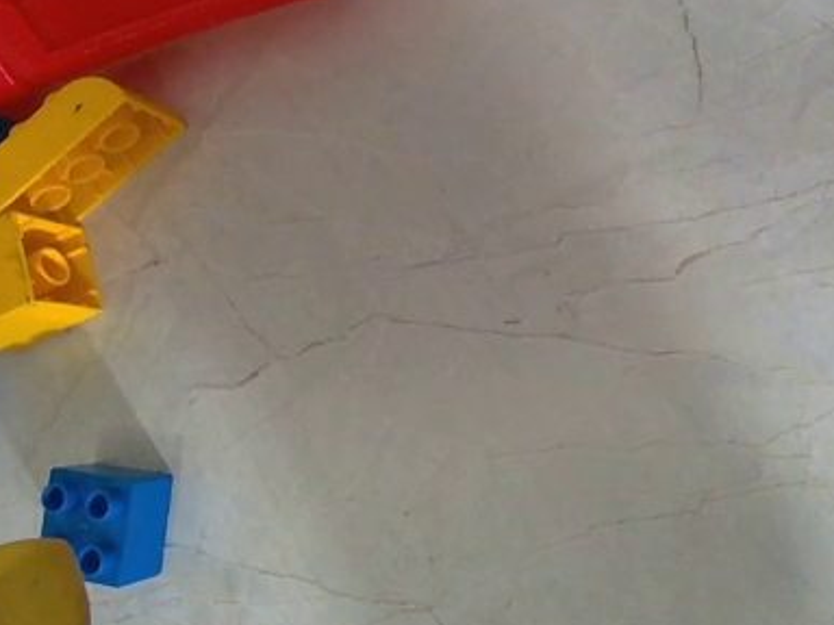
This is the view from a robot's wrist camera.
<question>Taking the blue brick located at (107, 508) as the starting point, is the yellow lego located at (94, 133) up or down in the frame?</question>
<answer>Up.</answer>
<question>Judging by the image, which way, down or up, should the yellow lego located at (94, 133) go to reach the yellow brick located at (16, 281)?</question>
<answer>Down.</answer>
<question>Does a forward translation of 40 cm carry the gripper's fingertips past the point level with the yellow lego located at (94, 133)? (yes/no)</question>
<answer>Yes.</answer>
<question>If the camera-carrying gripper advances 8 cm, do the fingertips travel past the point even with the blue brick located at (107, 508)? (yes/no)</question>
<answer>No.</answer>
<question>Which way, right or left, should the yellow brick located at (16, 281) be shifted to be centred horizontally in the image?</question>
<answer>Right.</answer>
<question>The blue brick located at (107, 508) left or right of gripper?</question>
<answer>Left.</answer>
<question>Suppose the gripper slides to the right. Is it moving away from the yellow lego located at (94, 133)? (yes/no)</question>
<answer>Yes.</answer>
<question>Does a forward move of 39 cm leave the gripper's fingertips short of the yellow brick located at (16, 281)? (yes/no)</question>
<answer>No.</answer>
